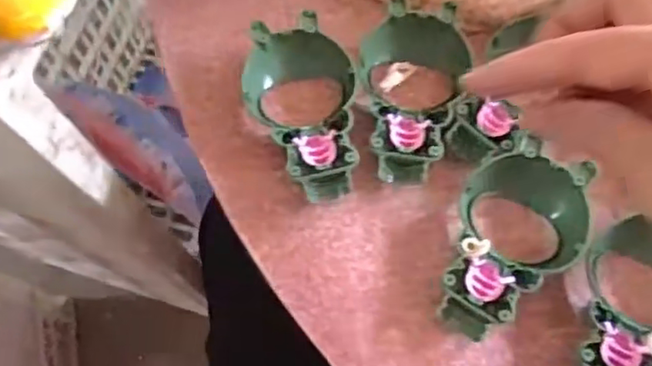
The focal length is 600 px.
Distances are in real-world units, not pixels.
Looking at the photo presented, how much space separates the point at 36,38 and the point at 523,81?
0.18 m

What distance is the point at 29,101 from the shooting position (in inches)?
10.13

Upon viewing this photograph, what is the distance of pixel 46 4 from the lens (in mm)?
216

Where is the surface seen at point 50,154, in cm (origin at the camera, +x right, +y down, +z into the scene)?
(-13.3, -1.4, 28.5)

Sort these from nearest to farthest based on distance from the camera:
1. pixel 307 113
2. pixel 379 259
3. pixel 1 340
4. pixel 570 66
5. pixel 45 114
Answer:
1. pixel 570 66
2. pixel 45 114
3. pixel 379 259
4. pixel 307 113
5. pixel 1 340

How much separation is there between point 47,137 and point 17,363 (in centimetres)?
65.7

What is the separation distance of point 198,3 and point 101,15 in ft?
0.63

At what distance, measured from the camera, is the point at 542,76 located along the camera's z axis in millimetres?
202

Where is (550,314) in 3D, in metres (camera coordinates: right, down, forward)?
(0.110, 0.064, 0.297)

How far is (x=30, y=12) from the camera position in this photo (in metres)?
0.21

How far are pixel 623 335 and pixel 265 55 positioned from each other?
0.23 m

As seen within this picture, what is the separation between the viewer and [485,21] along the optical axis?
0.34 metres

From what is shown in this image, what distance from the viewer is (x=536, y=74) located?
203 mm

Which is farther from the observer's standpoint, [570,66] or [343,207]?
[343,207]

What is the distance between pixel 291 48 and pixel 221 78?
0.144 feet

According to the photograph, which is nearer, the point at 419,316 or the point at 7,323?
the point at 419,316

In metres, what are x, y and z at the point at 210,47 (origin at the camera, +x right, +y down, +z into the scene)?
(-0.067, -0.079, 0.345)

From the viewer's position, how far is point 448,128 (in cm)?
30.9

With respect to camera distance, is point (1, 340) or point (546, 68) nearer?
point (546, 68)

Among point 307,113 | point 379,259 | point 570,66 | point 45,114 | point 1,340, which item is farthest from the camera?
point 1,340

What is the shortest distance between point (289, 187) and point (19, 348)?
682 mm

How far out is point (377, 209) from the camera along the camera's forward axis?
313 millimetres

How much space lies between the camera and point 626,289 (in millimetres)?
301
